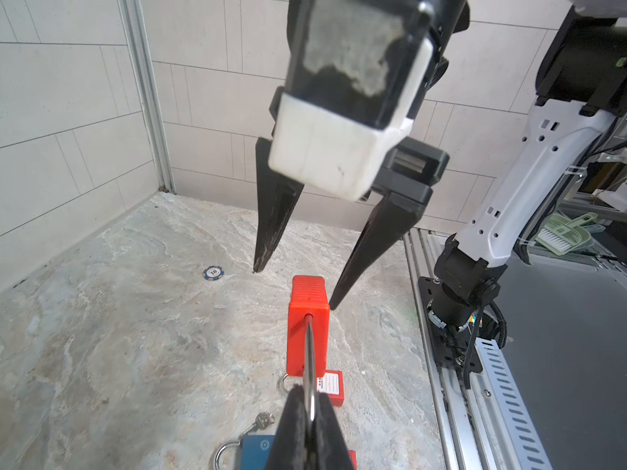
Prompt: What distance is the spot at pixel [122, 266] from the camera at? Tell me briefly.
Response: About 51 cm.

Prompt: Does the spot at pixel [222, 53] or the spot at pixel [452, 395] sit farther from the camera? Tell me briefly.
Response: The spot at pixel [222, 53].

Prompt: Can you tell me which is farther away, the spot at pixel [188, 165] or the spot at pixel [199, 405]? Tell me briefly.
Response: I think the spot at pixel [188, 165].

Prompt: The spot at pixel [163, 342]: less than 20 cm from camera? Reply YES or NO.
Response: NO

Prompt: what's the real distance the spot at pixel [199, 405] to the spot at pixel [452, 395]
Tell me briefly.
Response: Roughly 36 cm in a straight line.

